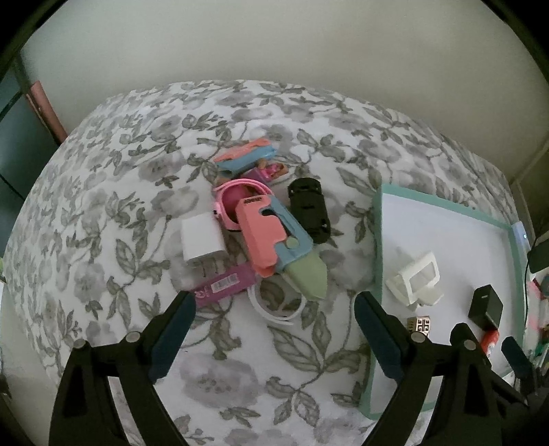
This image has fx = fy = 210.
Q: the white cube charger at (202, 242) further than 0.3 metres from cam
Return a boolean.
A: False
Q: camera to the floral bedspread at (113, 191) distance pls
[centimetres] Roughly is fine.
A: About 25 centimetres.
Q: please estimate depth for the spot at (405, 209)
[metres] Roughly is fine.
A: About 0.22 metres.
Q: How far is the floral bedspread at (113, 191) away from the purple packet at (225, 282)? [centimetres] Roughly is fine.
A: About 24 centimetres.
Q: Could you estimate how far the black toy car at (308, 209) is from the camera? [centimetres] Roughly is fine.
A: About 20 centimetres.
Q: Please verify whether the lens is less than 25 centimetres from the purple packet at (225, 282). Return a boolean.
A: True
